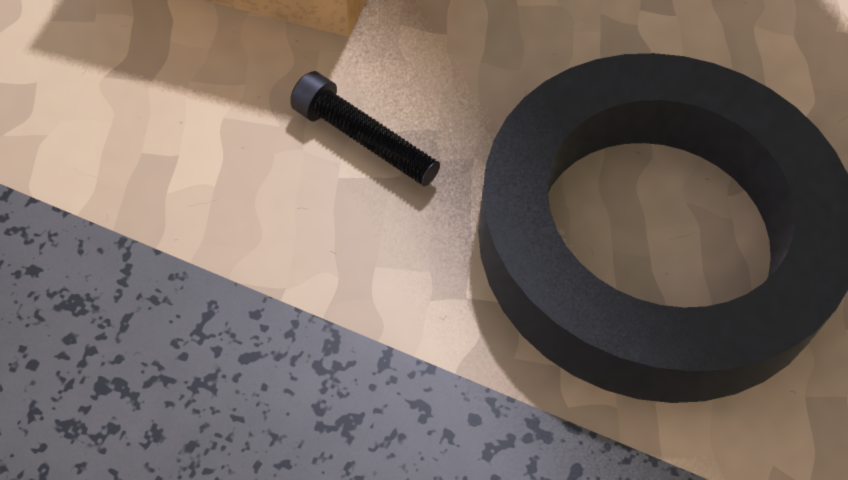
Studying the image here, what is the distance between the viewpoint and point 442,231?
0.336 m

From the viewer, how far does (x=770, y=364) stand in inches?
11.65

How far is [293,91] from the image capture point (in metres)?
0.348

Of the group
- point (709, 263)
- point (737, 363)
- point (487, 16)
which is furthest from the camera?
point (487, 16)

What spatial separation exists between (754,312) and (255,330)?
14.9cm

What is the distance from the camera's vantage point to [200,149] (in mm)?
351

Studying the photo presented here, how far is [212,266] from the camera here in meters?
0.327

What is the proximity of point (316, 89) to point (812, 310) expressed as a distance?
17.2cm

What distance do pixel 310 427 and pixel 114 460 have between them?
57mm

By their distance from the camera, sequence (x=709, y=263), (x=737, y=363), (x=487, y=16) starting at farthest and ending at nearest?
(x=487, y=16), (x=709, y=263), (x=737, y=363)

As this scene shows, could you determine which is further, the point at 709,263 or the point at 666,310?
the point at 709,263

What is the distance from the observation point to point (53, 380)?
0.306 metres

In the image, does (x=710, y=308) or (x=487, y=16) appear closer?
(x=710, y=308)

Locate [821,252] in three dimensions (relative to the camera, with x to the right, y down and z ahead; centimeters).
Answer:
(11.9, 0.4, 30.7)

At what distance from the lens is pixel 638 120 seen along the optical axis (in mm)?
344

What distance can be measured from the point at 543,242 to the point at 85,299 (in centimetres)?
14.3

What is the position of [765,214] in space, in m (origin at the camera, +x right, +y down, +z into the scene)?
(0.113, -0.008, 0.338)

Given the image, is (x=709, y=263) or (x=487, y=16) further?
(x=487, y=16)

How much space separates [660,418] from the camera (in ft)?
0.999

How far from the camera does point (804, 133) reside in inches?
12.97

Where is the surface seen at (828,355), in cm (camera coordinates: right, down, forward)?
(12.5, 3.6, 31.6)

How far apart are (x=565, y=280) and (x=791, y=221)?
7.6cm

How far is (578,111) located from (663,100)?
2.9 cm
